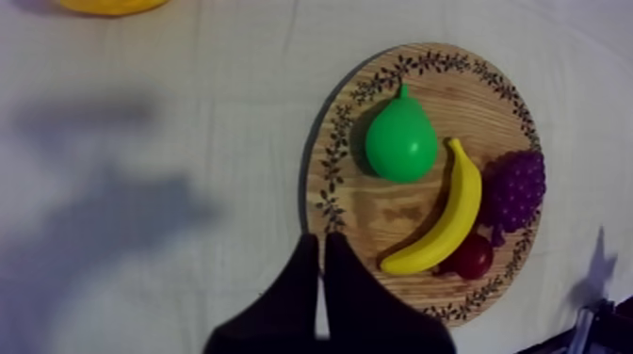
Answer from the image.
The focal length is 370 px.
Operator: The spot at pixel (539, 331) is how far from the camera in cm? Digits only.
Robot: 45.2
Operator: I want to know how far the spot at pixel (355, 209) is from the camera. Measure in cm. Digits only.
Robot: 35.9
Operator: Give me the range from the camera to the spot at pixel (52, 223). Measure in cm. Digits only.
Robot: 27.9
